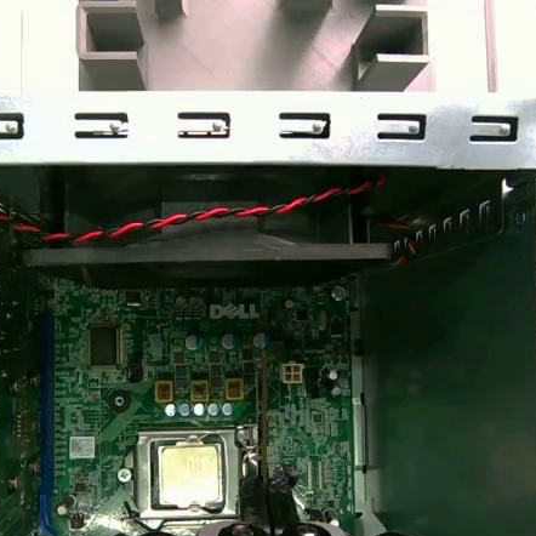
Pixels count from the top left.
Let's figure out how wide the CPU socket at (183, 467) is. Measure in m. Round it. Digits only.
0.05
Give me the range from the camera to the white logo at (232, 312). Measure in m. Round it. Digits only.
0.26
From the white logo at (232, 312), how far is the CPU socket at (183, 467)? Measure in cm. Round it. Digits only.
8
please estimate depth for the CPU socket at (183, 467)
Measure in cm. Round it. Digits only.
25
